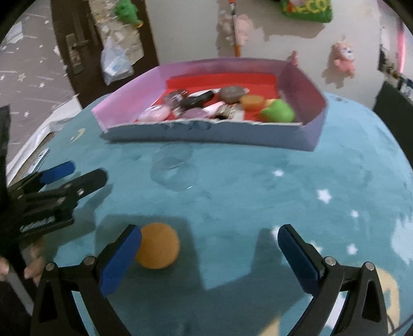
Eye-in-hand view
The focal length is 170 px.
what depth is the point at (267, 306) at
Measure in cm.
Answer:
7.9
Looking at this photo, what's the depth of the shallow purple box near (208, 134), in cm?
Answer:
19.1
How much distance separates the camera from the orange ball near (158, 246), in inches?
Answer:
4.3
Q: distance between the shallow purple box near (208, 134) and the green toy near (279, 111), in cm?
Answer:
9.4
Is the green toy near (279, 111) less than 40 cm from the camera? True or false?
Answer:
true
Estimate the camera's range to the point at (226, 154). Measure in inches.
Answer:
7.4
